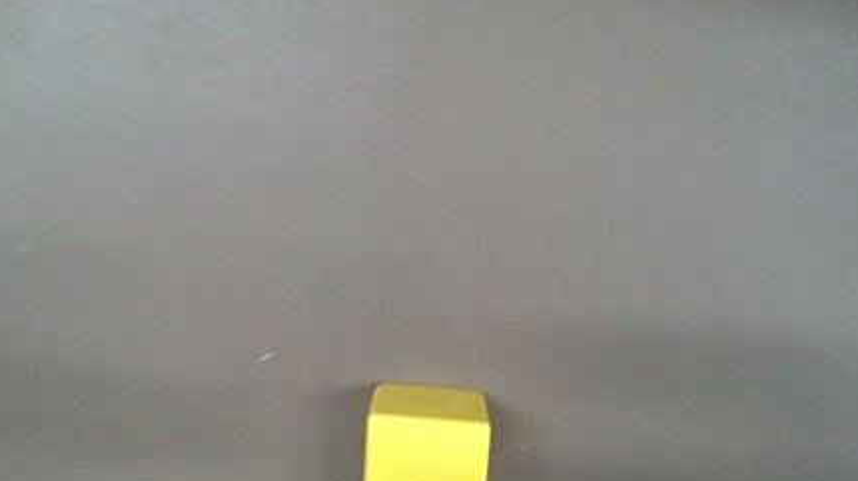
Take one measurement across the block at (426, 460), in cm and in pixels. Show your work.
Physical size ≈ 5.1 cm
Opposite edges: (364, 456), (490, 466)
Size in pixels = sqrt((490 - 364)^2 + (466 - 456)^2) = 126 px
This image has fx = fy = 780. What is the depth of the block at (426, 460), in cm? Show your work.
Distance = focal length * physical size / size in pixels = 780 * 5.1 / 126 = 31.6 cm
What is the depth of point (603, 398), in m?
0.35
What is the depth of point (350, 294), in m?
0.36
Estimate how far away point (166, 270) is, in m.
0.37
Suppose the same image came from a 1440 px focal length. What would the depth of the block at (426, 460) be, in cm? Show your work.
Distance = focal length * physical size / size in pixels = 1440 * 5.1 / 126 = 58.3 cm
